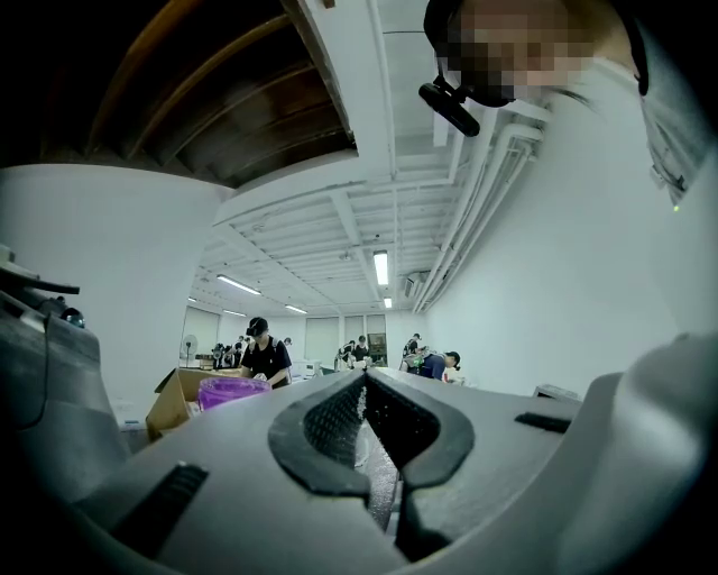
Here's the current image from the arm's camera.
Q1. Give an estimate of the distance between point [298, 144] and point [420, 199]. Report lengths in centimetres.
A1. approx. 137.2 centimetres

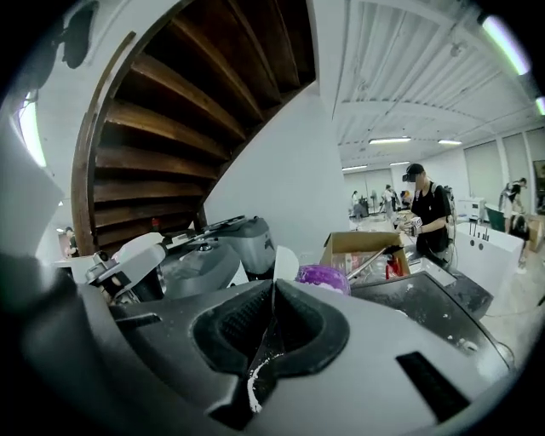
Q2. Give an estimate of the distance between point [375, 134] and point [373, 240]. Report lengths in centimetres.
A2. approx. 334.6 centimetres

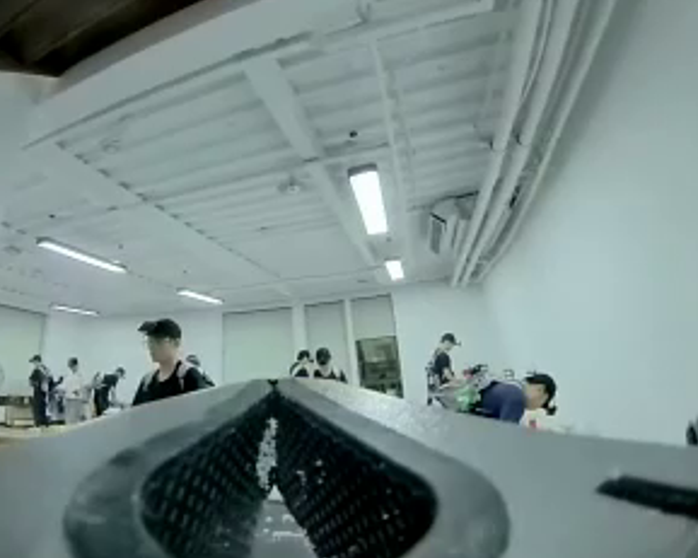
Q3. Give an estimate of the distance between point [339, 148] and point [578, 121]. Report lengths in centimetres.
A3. approx. 159.9 centimetres

